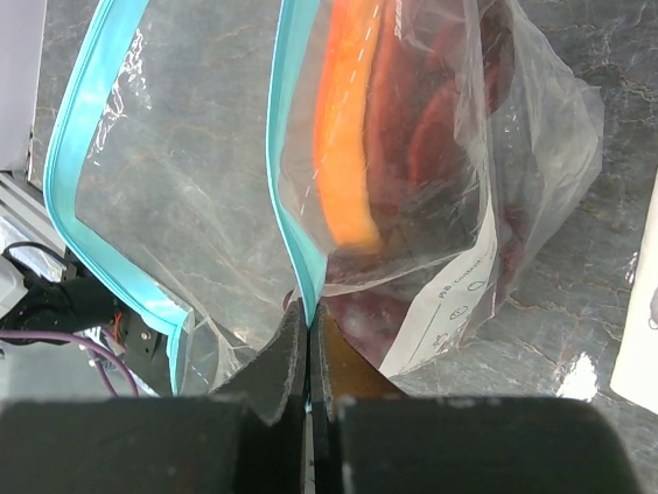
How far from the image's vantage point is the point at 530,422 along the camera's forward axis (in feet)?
0.109

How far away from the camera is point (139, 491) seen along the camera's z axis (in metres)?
0.030

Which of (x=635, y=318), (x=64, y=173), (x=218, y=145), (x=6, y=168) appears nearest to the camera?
(x=64, y=173)

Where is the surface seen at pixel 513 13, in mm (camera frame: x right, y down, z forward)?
(118, -149, 293)

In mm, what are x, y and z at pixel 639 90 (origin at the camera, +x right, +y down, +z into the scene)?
(184, -93, 273)

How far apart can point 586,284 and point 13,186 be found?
29.53 inches

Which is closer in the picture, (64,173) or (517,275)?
(64,173)

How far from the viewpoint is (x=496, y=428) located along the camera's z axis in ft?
0.108

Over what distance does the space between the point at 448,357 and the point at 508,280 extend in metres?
0.076

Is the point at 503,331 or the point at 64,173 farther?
the point at 503,331

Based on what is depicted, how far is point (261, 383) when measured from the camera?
0.273 feet

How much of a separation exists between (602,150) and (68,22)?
600 mm

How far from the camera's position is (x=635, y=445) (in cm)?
29.6

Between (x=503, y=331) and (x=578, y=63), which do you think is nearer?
(x=578, y=63)

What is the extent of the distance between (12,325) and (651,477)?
1.763 ft

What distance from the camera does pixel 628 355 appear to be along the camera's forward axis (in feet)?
0.937

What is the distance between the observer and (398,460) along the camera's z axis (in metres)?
0.031

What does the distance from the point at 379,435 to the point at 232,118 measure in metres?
0.429

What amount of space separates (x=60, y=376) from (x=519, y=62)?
0.703 m

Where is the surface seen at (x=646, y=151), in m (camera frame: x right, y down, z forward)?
(0.190, -0.057, 0.275)

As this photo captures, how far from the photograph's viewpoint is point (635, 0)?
0.270 m

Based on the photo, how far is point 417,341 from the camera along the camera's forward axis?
20.2 centimetres

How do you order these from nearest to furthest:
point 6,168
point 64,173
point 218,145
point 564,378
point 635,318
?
1. point 64,173
2. point 635,318
3. point 564,378
4. point 218,145
5. point 6,168
